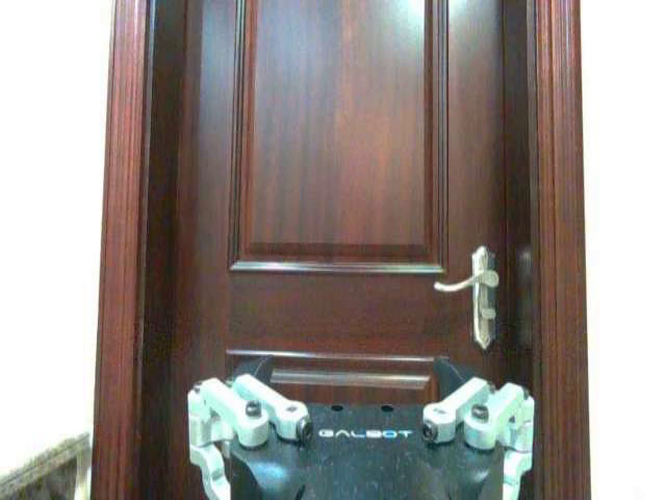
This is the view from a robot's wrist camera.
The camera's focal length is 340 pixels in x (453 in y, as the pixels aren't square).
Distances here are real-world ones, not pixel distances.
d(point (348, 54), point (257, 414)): 69 centimetres
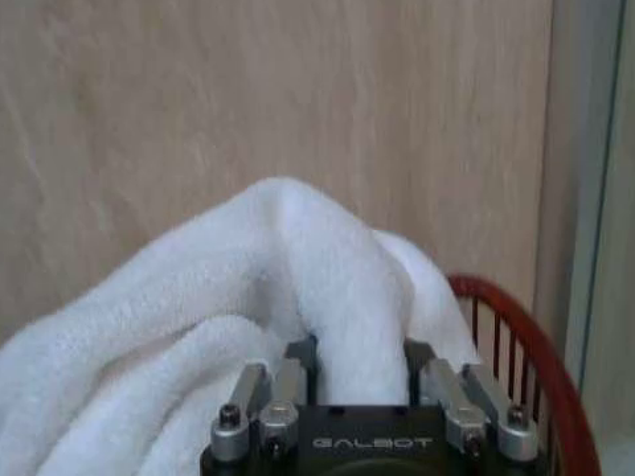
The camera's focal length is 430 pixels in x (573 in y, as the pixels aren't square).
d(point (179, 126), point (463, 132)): 23 centimetres
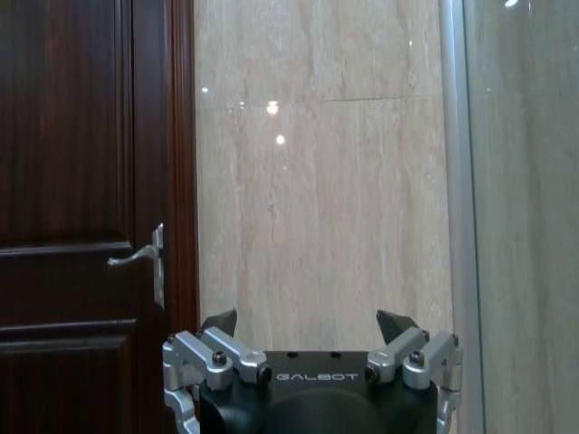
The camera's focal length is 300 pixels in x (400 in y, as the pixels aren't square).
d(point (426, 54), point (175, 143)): 54 centimetres
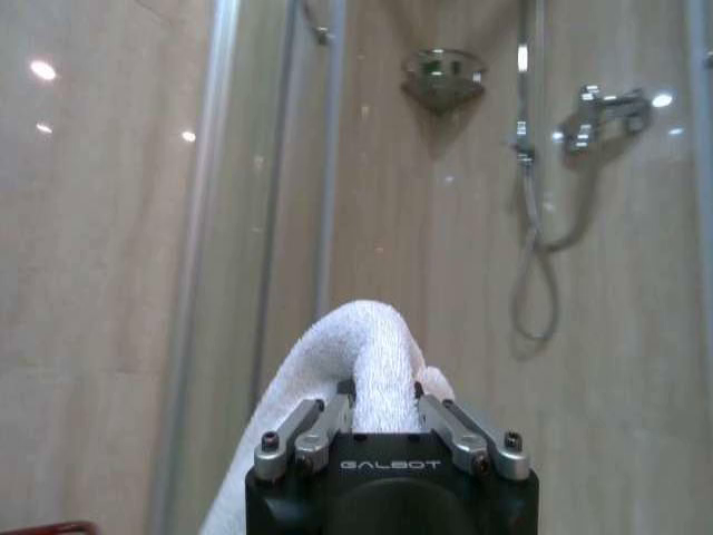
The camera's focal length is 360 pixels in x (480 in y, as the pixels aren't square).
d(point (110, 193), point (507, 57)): 126 centimetres
